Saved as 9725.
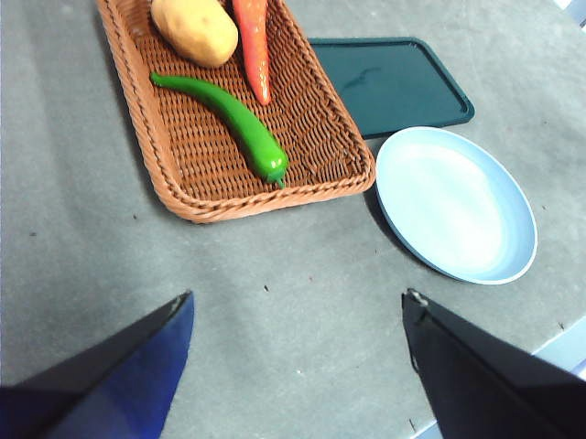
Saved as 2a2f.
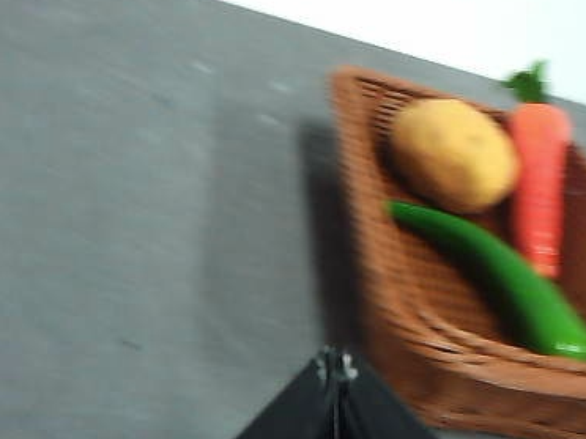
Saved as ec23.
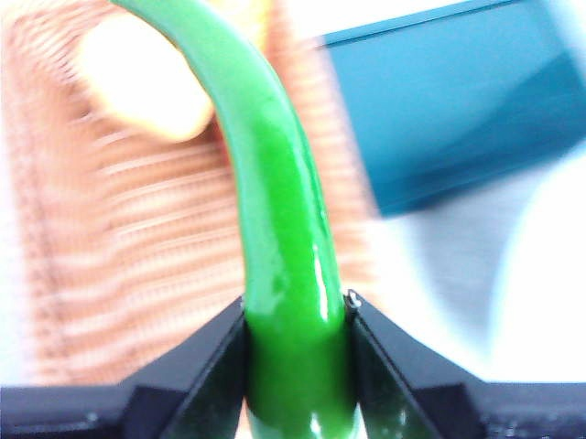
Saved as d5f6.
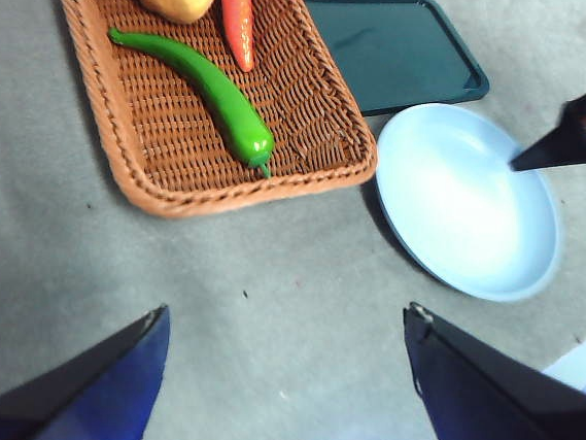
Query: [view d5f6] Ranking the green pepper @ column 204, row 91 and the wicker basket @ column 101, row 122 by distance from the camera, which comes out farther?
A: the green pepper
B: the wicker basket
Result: A
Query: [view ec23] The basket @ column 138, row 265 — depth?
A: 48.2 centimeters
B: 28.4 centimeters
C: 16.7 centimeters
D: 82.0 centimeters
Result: B
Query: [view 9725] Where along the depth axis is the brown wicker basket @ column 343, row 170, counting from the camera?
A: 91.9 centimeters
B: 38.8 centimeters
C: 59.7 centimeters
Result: B
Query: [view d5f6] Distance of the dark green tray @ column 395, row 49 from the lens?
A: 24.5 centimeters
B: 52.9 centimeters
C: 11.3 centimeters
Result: B
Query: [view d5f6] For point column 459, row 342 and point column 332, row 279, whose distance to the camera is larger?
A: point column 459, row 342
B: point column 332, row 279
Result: B
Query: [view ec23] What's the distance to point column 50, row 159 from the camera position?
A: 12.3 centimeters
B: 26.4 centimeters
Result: B
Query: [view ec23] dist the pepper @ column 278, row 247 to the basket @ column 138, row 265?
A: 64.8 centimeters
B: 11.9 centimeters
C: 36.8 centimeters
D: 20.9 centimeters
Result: D
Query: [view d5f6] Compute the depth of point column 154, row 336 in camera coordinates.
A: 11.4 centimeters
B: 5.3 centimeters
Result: A
